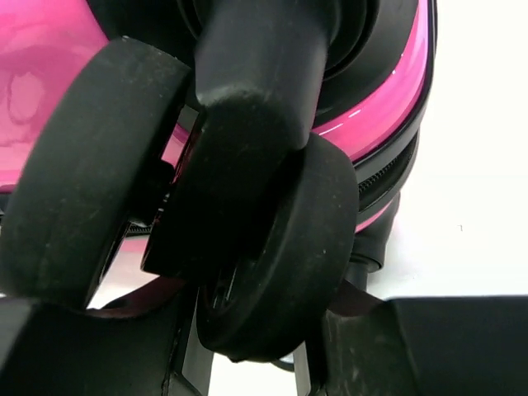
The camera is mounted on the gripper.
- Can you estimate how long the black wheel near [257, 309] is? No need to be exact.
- Around 5 centimeters
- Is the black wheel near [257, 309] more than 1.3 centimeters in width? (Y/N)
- Y
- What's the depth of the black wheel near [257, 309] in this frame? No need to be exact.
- Around 6 centimeters
